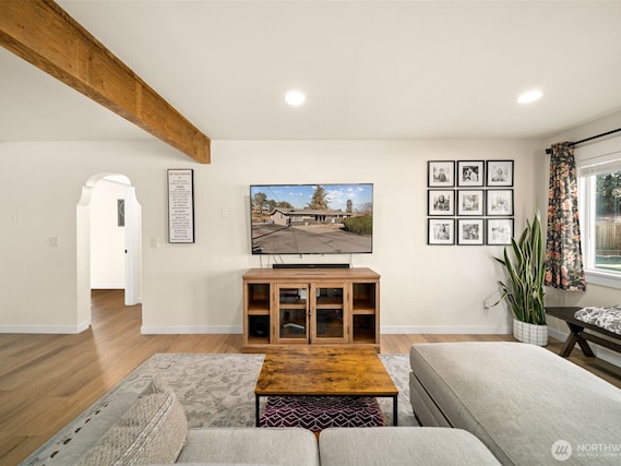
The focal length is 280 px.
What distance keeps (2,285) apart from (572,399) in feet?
17.9

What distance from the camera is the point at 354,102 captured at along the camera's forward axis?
2.41 m

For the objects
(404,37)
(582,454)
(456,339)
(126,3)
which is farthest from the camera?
(456,339)

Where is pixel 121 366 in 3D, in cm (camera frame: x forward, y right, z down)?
(266, -181, 127)

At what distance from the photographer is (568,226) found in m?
3.07

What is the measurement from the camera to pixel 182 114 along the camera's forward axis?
8.66 feet

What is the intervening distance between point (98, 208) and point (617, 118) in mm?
7951

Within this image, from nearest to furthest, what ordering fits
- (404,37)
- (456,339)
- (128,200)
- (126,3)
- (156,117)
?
1. (126,3)
2. (404,37)
3. (156,117)
4. (456,339)
5. (128,200)

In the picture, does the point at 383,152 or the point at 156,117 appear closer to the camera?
the point at 156,117

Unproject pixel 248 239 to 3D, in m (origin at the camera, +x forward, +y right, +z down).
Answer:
(3.49, -0.77, 0.08)

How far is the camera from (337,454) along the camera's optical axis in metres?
1.03

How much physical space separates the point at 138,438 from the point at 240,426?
1.24 meters

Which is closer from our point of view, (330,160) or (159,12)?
(159,12)

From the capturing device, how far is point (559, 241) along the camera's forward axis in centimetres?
316

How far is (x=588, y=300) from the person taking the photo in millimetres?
3085

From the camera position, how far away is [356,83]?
2085mm

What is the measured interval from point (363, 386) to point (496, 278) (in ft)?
9.13

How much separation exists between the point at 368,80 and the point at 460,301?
284 centimetres

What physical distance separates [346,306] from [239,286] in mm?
1340

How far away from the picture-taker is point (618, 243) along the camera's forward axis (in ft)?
9.45

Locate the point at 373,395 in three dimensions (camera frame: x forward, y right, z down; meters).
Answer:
(1.56, 0.34, 0.89)

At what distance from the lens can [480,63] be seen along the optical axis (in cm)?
186
